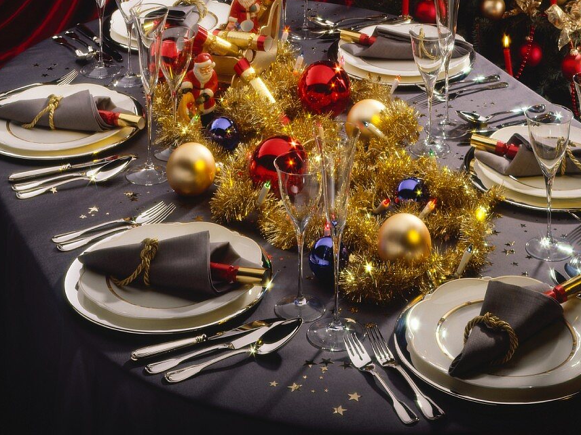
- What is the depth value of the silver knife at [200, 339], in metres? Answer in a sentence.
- The depth of the silver knife at [200, 339] is 1.42 metres.
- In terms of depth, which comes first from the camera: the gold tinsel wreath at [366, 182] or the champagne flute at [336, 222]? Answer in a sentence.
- In the comparison between the gold tinsel wreath at [366, 182] and the champagne flute at [336, 222], the closer to the camera is the champagne flute.
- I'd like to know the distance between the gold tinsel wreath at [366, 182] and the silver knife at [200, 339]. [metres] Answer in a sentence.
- distance from the gold tinsel wreath at [366, 182] to the silver knife at [200, 339] is roughly 0.44 metres
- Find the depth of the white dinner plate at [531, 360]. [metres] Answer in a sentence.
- Seen from the camera, the white dinner plate at [531, 360] lies at a depth of 1.38 metres.
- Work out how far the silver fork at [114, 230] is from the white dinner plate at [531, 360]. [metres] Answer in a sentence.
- distance from the silver fork at [114, 230] to the white dinner plate at [531, 360] is roughly 0.61 metres
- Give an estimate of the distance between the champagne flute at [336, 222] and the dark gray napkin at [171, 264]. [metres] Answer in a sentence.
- The champagne flute at [336, 222] and the dark gray napkin at [171, 264] are 0.23 metres apart.
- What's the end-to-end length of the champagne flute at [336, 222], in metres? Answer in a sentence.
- Measured end to end, the champagne flute at [336, 222] is approximately 0.27 metres.
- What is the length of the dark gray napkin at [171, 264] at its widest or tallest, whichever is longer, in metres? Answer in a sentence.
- The object referred to as the dark gray napkin at [171, 264] is roughly 0.22 metres long.
